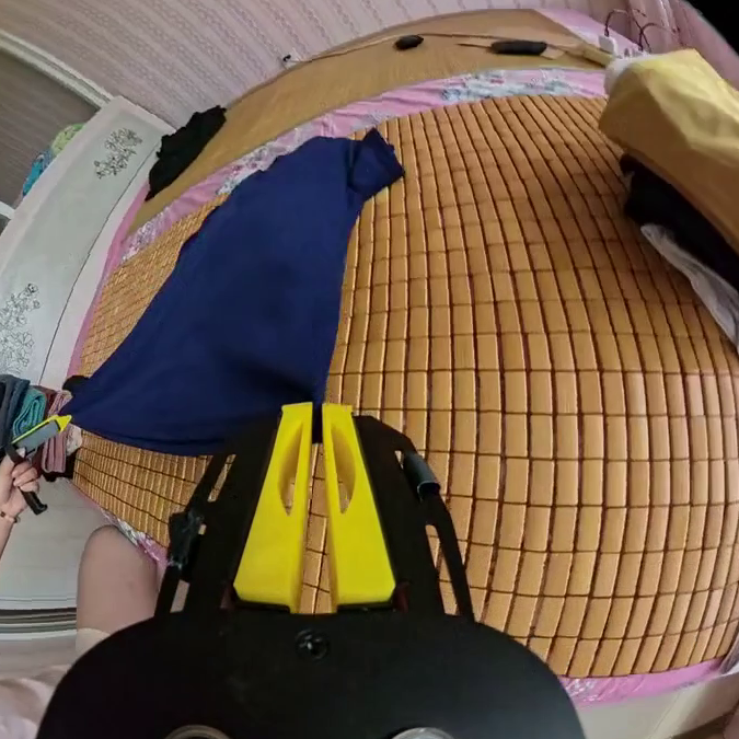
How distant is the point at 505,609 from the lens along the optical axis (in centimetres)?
16.6

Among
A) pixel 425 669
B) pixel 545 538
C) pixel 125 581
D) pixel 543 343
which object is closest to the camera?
pixel 425 669

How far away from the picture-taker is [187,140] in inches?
33.33

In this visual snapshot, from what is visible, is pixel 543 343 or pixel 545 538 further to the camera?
pixel 543 343

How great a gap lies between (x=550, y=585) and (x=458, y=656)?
192mm

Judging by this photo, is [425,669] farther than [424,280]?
No

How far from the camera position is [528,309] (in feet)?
0.79

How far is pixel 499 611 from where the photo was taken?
16.7 centimetres

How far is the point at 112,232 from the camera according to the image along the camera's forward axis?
0.84 m

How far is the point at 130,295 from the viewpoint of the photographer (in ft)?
1.97

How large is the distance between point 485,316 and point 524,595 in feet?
0.70

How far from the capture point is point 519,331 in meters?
0.24

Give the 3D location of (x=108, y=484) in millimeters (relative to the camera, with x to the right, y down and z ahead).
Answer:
(-457, 196, 387)

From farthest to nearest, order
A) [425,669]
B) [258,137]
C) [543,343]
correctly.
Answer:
[258,137], [543,343], [425,669]

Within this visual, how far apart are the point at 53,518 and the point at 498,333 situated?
1.43 m

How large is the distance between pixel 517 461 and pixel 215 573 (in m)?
0.21

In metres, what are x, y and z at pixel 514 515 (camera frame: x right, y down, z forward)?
(0.105, 0.097, 0.191)

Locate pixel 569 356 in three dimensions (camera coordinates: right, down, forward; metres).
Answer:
(0.155, -0.014, 0.214)

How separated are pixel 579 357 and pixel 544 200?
173 mm

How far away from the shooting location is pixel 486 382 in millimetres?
232

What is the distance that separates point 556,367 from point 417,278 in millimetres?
148

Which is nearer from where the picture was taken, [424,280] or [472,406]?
[472,406]

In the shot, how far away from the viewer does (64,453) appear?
45.8 cm
